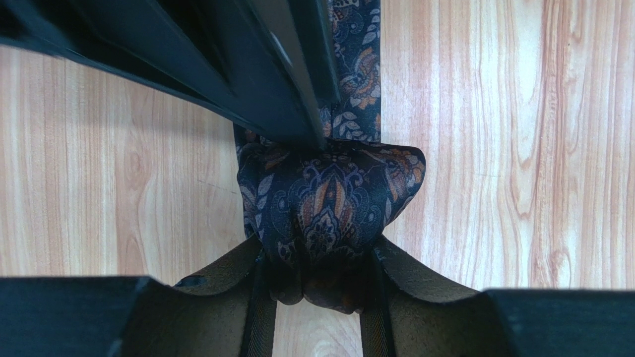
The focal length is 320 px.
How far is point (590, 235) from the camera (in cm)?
15.1
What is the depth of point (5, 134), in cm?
16.0
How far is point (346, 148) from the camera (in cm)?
11.8
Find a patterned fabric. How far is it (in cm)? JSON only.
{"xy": [325, 196], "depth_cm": 10.3}
